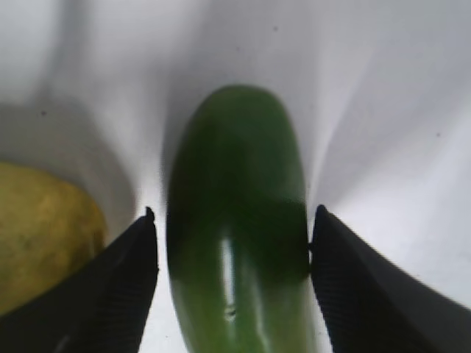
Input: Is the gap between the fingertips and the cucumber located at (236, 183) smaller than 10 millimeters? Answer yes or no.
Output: No.
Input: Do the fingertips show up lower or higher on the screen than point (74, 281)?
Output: Higher.
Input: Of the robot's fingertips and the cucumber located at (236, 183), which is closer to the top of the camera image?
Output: The cucumber located at (236, 183).
